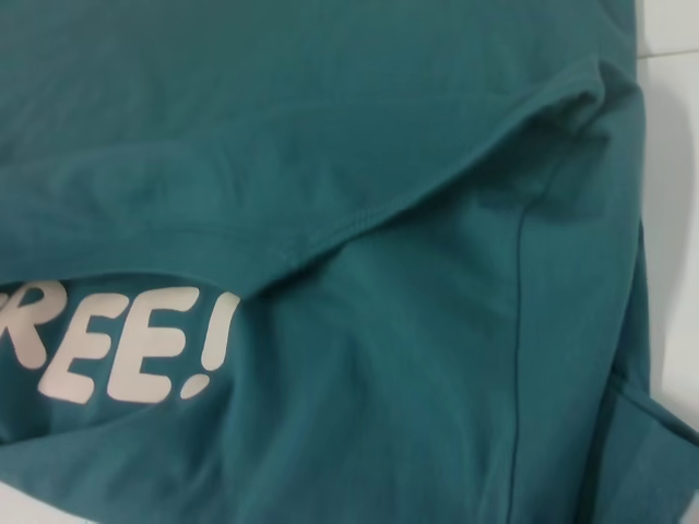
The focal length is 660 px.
(1) how about point [604, 31], is it farther than 0.6 m from the camera
Reply YES or NO.
Solution: NO.
(2) What's the camera's distance to point [238, 432]? Reply in plain English.
Solution: Its depth is about 0.257 m.
(3) Guess how far point [184, 504] is from the lens. Reply in plain English.
Solution: It's 0.250 m away.
(4) In the actual world, point [604, 31] is how far from point [304, 80]? Reply in plain English.
Solution: approx 0.151 m
(5) Judging from the image, how far is point [238, 432] from point [99, 372]? Reply in plain English.
Solution: Looks like 0.083 m.
